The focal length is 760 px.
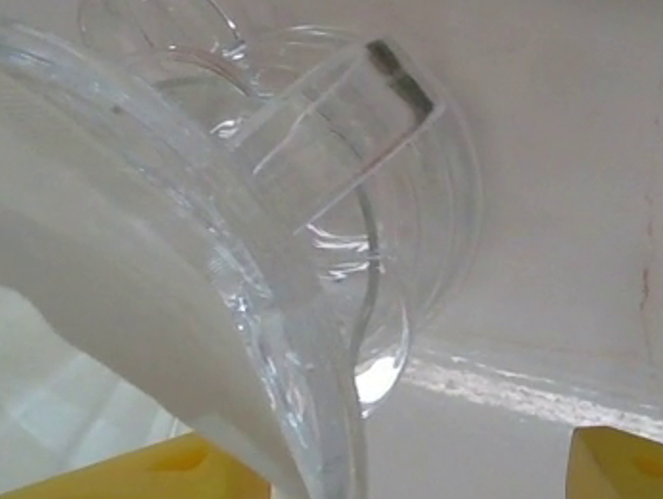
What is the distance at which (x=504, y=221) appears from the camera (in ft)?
0.806

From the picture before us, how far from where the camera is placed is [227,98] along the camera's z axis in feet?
0.861

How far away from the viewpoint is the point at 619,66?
0.737ft

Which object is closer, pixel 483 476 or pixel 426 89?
pixel 426 89

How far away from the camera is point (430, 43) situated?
0.240m

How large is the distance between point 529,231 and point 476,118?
41mm

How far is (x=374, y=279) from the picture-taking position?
0.261 meters

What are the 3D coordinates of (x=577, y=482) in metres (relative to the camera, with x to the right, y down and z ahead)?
(0.029, 0.028, 0.089)

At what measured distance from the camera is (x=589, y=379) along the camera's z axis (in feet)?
0.817

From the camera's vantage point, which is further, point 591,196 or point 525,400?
point 525,400

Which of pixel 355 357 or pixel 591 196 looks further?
pixel 355 357

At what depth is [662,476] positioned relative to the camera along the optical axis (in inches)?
2.96

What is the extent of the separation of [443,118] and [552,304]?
0.072m

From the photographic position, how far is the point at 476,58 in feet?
0.778

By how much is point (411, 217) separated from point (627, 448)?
0.175 metres

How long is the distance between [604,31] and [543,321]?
0.096 m

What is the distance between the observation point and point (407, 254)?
0.843 feet

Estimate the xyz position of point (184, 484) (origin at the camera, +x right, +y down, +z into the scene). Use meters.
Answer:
(-0.014, 0.023, 0.077)

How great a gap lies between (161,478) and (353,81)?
18.8 centimetres

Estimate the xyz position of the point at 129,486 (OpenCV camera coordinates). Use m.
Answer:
(-0.019, 0.023, 0.077)

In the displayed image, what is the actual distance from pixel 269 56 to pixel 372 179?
0.055m
